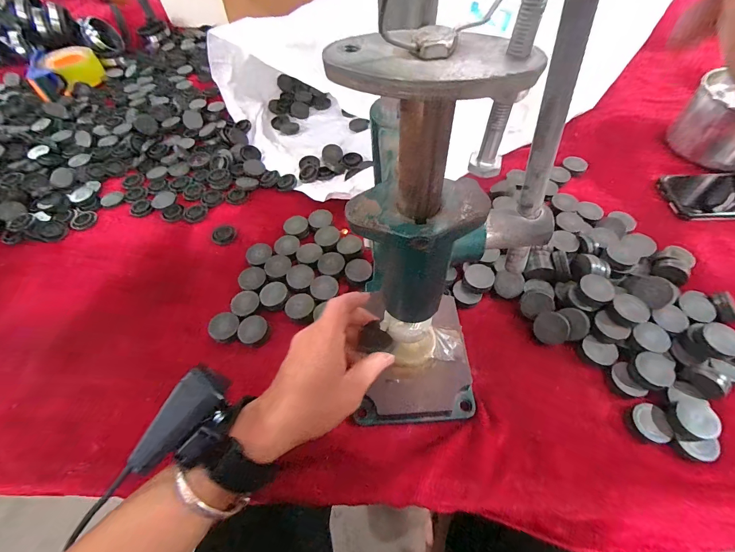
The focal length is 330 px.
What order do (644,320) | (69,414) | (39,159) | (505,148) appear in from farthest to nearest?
(69,414), (39,159), (505,148), (644,320)

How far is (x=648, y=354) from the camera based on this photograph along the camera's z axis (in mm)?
323

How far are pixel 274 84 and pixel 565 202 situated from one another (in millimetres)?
536

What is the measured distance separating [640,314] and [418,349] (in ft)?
0.74

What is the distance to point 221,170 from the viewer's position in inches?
20.55

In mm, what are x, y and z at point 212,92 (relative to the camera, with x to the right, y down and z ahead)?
(-307, -365, 664)

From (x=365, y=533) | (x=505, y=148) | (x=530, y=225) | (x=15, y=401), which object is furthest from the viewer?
(x=365, y=533)

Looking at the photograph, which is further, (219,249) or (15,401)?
(15,401)

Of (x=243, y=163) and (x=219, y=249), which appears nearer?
(x=219, y=249)

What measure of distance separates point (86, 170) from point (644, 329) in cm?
77.7

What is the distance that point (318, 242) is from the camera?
431 mm

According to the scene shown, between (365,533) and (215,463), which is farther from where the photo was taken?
(365,533)

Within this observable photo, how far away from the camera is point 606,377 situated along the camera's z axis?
32.9 cm

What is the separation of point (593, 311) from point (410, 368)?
20.3 cm

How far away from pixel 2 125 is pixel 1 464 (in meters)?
0.66

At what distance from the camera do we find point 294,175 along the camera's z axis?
510mm

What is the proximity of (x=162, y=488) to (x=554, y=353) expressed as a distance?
1.169ft

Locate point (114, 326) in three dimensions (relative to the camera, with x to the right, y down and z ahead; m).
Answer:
(-0.565, 0.112, 0.747)

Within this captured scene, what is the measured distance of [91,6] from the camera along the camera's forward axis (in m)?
0.95

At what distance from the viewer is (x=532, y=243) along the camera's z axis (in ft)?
0.71

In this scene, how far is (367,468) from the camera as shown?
306mm

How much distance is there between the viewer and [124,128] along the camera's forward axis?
0.59 meters

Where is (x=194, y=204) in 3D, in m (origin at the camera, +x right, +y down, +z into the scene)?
(-0.255, -0.105, 0.491)
